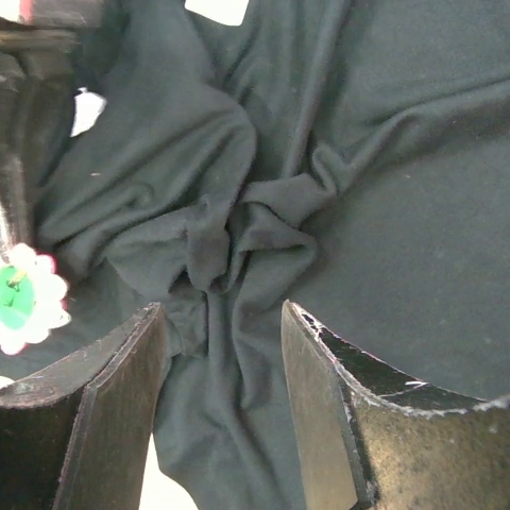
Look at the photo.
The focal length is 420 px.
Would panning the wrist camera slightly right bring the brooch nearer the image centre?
no
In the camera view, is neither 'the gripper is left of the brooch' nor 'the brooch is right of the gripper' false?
no
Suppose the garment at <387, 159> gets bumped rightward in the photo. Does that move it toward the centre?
no
